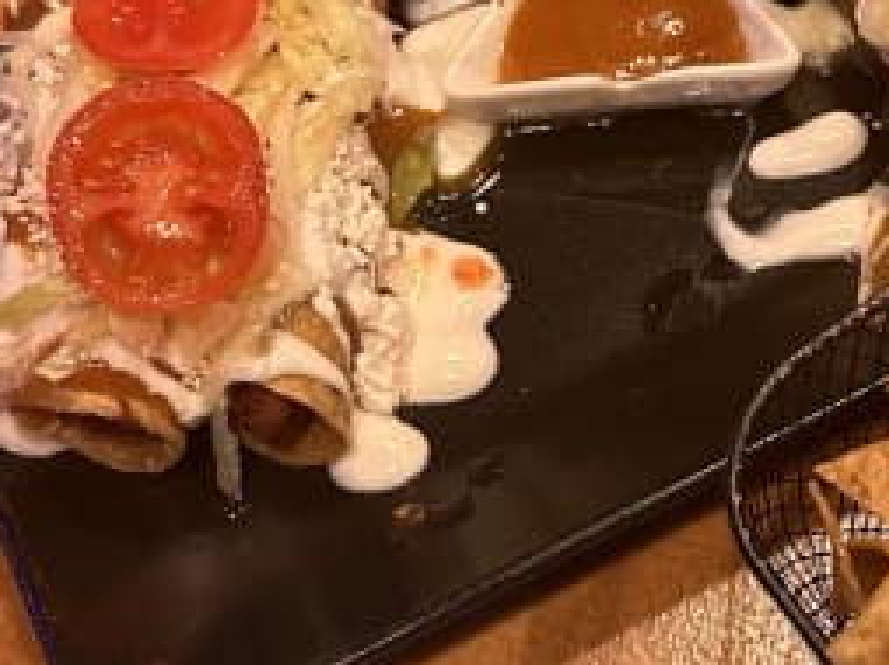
the white ceramic plate at (x=610, y=92) z distance from camera: 785 millimeters.
estimated depth of the red tomato slice at (x=159, y=197): 713 millimeters.
est. distance the white ceramic plate at (x=610, y=92) to the red tomato slice at (x=159, y=197): 122 millimeters.
viewer distance to the point at (x=432, y=383): 747 millimeters.
